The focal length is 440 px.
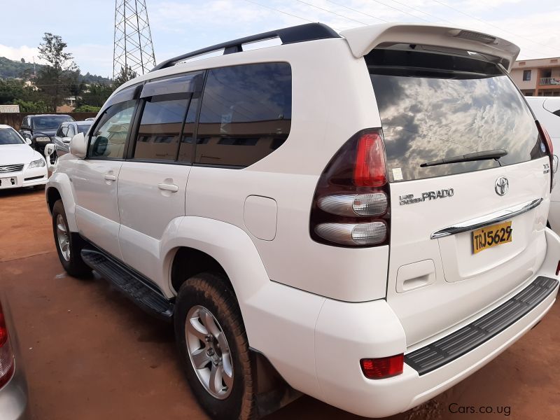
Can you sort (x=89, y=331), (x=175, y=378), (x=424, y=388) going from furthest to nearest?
(x=89, y=331)
(x=175, y=378)
(x=424, y=388)

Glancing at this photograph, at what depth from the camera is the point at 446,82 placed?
2.08 m

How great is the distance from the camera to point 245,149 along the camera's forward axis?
215 cm

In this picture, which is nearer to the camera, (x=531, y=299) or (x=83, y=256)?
(x=531, y=299)

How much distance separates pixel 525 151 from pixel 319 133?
1316 millimetres

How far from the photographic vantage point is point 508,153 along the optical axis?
7.36 feet

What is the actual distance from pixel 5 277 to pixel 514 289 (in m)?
4.99

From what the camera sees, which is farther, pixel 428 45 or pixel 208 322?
pixel 208 322

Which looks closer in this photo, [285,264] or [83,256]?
[285,264]

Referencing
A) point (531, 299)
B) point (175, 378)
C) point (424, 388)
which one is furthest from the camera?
point (175, 378)

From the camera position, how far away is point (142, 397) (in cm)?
269

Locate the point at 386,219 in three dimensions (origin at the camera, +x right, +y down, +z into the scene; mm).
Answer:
(411, 37, 1687)

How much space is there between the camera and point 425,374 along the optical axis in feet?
5.57

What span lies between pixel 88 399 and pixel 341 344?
1871 mm

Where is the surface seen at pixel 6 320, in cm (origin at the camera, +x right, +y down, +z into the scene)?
(-117, 47, 186)

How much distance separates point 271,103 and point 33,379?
2.43 metres

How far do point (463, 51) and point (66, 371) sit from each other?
3140mm

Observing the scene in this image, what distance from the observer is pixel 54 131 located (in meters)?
16.6

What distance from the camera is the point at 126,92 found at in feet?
11.6

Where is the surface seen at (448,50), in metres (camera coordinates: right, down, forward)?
(0.81, -0.77, 2.08)

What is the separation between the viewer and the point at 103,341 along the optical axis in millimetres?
3367

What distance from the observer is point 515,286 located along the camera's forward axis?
232 cm

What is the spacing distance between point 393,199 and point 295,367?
2.61ft
